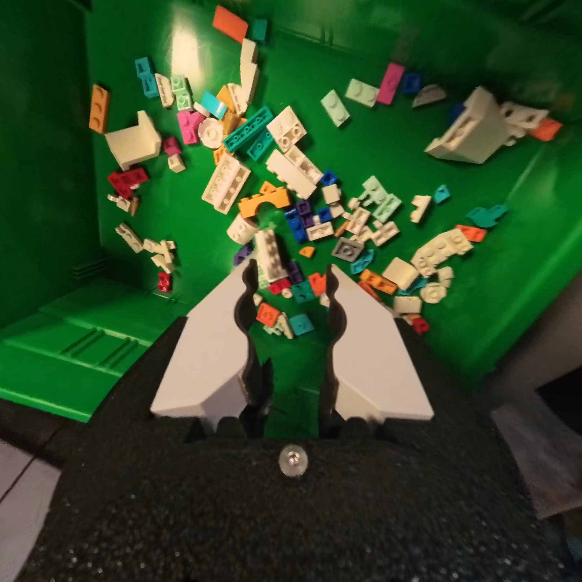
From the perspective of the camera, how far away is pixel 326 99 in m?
0.133

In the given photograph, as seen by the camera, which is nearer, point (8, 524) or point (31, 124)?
point (31, 124)

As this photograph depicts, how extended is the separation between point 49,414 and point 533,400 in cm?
274.3

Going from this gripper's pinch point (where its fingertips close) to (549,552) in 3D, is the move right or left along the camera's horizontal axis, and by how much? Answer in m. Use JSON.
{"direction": "right", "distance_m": 0.045}

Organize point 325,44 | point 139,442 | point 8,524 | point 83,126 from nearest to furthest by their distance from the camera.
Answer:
1. point 139,442
2. point 325,44
3. point 83,126
4. point 8,524

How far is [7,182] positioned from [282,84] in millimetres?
154

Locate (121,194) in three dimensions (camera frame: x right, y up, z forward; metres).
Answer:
(-0.116, 0.066, 0.167)

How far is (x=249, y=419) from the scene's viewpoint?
135 mm

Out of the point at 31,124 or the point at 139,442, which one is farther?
the point at 31,124

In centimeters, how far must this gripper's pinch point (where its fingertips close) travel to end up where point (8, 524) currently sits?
254.7

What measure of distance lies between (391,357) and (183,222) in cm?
16.4

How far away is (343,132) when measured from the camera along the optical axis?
142mm

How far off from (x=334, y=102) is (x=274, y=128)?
3.5 centimetres

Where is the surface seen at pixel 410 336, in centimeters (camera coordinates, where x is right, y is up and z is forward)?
(4.2, -1.6, 8.5)

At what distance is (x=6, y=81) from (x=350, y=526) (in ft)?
0.690

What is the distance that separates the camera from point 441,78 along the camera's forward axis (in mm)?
124

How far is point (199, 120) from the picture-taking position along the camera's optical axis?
0.471 ft

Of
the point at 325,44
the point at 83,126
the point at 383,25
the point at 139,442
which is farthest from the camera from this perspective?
the point at 83,126

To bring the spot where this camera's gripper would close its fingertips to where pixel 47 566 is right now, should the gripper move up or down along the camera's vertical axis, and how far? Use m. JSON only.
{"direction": "down", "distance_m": 0.060}

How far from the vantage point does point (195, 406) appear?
63 mm

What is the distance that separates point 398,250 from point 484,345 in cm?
7.5

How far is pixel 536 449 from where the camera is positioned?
123.3 centimetres

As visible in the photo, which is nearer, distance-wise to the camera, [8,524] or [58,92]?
[58,92]

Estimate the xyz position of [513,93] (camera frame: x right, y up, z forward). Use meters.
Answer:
(0.109, 0.097, 0.120)

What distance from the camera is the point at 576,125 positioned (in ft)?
0.395

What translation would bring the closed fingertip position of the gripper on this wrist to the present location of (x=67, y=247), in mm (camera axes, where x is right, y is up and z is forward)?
(-153, 14, 15)

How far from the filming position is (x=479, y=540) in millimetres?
40
